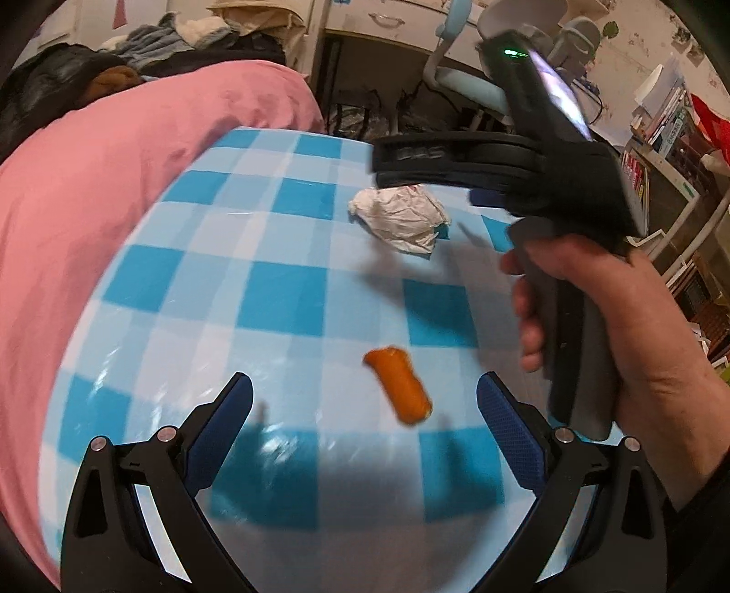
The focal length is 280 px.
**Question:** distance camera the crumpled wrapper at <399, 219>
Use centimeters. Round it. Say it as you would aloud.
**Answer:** Twenty-two centimetres

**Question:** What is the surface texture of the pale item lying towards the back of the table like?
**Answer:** Crumpled and wrinkled

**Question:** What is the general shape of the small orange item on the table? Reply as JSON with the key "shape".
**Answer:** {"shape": "short, slightly tapered stick"}

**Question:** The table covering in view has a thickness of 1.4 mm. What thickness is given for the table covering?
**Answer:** The table covering is given as 1.4 mm thick.

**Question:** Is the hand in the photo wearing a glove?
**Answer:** No, it is bare.

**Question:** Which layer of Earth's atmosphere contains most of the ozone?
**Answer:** The stratosphere

